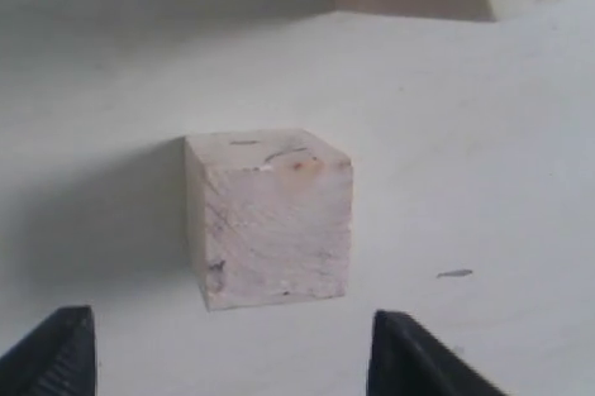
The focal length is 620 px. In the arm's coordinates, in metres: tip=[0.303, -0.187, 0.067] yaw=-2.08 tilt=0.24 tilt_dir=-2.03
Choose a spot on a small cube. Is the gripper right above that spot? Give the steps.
Small cube: at (270, 192)
Where the gripper would land: (197, 253)
Error right in the picture ≈ 0.019 m
Error up in the picture ≈ 0.016 m
Picture right, in the arm's axes = (cos(yaw), sin(yaw)) = (cos(-2.08), sin(-2.08)) = (-0.487, -0.873)
Picture up, in the arm's axes = (-sin(yaw), cos(yaw)) = (0.873, -0.487)
Move = error right × picture right + error up × picture up = 0.019 × (-0.487, -0.873) + 0.016 × (0.873, -0.487) = (0.005, -0.024) m
New position = tip + move = (0.303, -0.187) + (0.005, -0.024) = (0.308, -0.211) m
Length of the move = √(0.005² + (-0.024)²) = 0.025 m
Lined up (within 0.02 m)? 0.025 ≥ 0.02, so no
